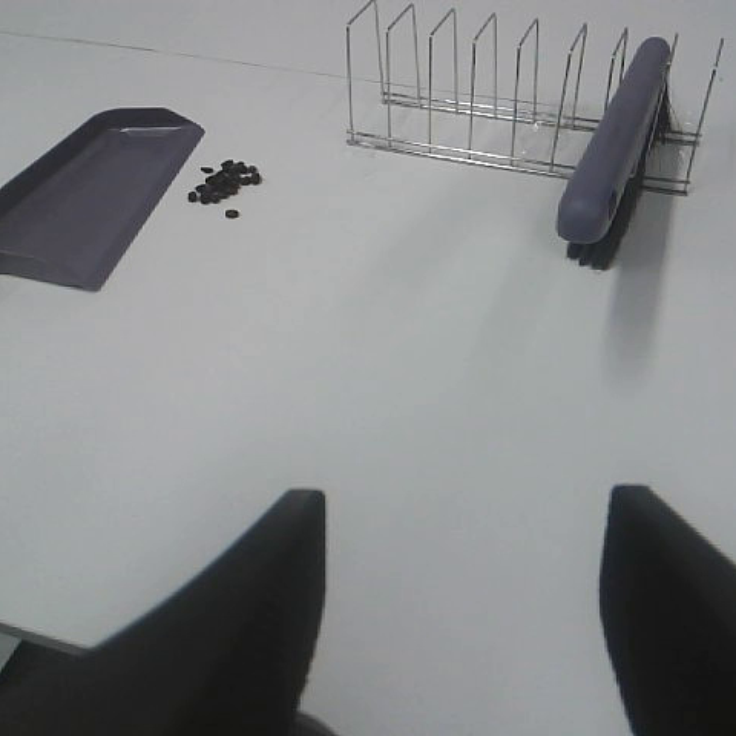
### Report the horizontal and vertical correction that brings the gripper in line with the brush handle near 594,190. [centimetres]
Right by 7.7 cm / up by 0.1 cm.

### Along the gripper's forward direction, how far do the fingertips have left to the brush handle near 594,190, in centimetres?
Approx. 31.1 cm.

